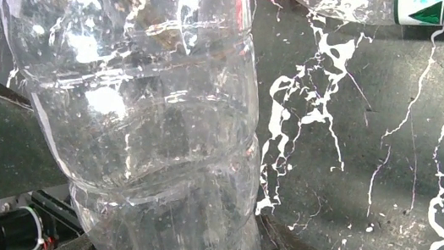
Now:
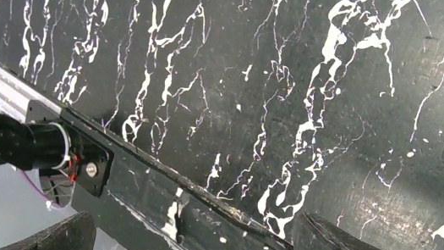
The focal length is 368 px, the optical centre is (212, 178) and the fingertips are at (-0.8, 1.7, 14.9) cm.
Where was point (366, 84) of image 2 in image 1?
[316, 159]
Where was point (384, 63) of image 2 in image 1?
[329, 137]
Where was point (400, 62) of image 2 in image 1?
[345, 136]
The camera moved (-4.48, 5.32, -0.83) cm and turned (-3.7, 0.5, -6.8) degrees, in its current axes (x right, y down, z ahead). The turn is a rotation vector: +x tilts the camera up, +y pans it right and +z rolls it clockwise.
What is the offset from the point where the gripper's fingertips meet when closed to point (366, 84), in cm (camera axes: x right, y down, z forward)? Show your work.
In image 1: (316, 159)
Lens distortion: small
With the camera's turn undone = (316, 159) rotated by (3.7, -0.5, 6.8) degrees = (316, 148)
Disparity in y = 148 - 84 = 64 px
Pixels from centre = 148 - 178 = -30 px
Depth = (focal length * move down - pixels from centre * move ahead) / disparity = (368 * 5.32 - (-30) * (-0.83)) / 64 = (1957.76 - 24.9) / 64 = 1932.86 / 64 = 30.2 cm
Right of the camera = (x - centre x) * depth / focal length = (366 - 212) * 30.2 / 368 = 12.6 cm
Down from the camera = (y - centre y) * depth / focal length = (84 - 178) * 30.2 / 368 = -7.7 cm
From the fingertips = (right, down, depth) - fingertips = (12.6, -7.7, 30.2) - (-0.8, 1.7, 14.9) = (13.4, -9.4, 15.3) cm
Between the fingers? no
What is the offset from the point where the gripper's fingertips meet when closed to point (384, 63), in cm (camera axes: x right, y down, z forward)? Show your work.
In image 1: (329, 137)
Lens distortion: small
With the camera's turn undone = (329, 137) rotated by (3.7, -0.5, 6.8) degrees = (332, 127)
Disparity in y = 127 - 63 = 64 px
Pixels from centre = 127 - 178 = -51 px
Depth = (focal length * move down - pixels from centre * move ahead) / disparity = (368 * 5.32 - (-51) * (-0.83)) / 64 = (1957.76 - 42.33) / 64 = 1915.43 / 64 = 29.9 cm
Right of the camera = (x - centre x) * depth / focal length = (384 - 212) * 29.9 / 368 = 14.0 cm
Down from the camera = (y - centre y) * depth / focal length = (63 - 178) * 29.9 / 368 = -9.3 cm
From the fingertips = (right, down, depth) - fingertips = (14.0, -9.3, 29.9) - (-0.8, 1.7, 14.9) = (14.8, -11.0, 15.0) cm
Between the fingers? no
